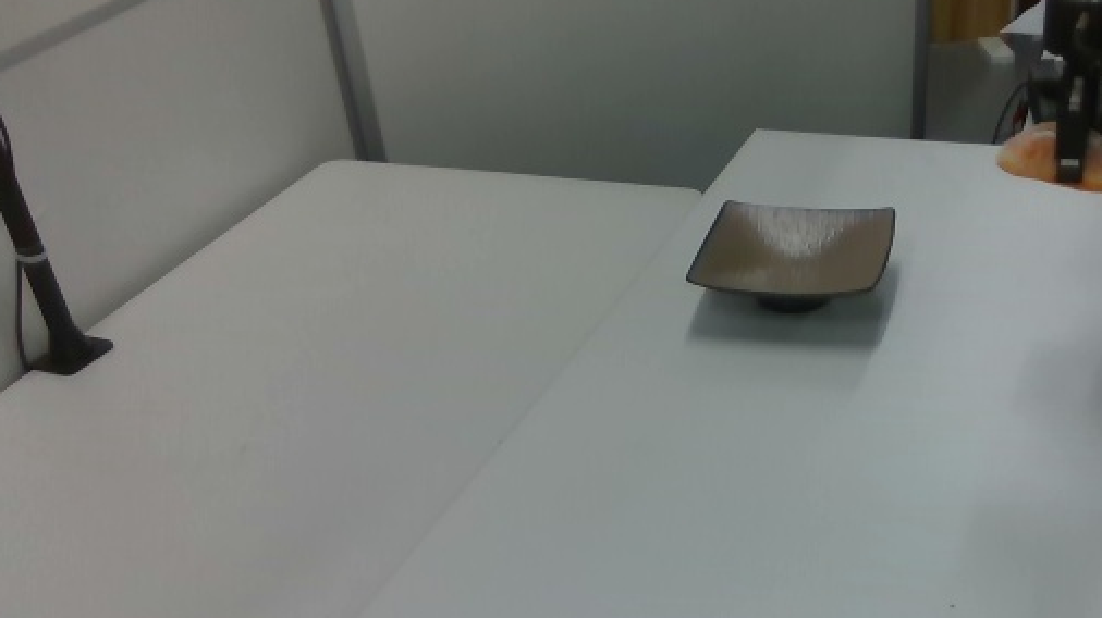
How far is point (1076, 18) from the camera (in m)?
1.154
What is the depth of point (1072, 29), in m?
1.160
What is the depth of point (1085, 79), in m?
1.178
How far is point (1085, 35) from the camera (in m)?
1.159
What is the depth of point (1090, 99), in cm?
119.9
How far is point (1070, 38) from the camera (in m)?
1.165
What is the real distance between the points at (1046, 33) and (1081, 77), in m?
0.050
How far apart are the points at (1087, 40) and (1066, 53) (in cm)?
2.2
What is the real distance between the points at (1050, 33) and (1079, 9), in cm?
3.5
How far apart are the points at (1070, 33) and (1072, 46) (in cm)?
1.2
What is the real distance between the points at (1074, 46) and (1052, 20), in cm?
3.1
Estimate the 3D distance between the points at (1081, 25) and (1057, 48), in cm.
3.1
